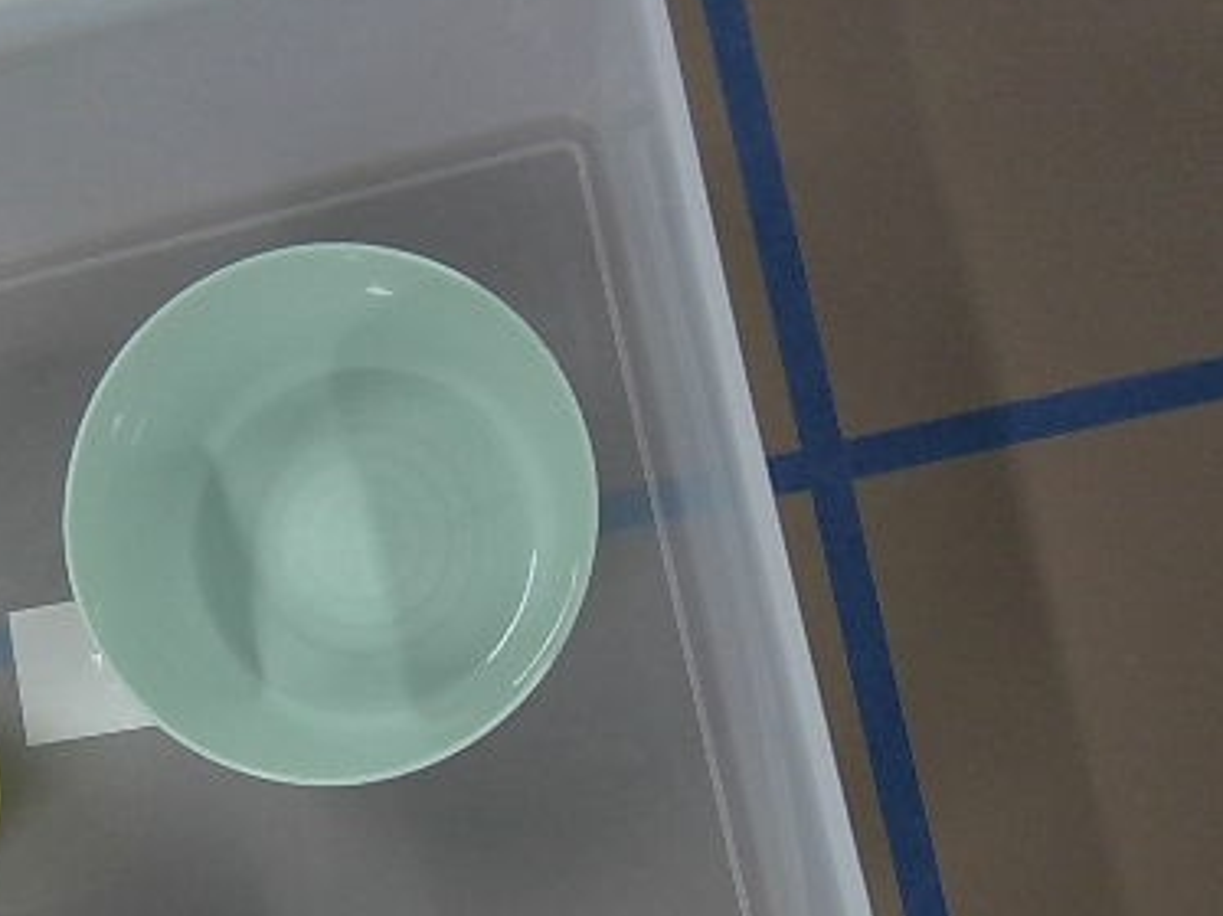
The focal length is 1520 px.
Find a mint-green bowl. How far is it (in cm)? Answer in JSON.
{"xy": [328, 498], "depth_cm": 38.0}
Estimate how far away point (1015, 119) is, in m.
0.370
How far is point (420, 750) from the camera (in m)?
0.346
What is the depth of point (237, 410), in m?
0.382
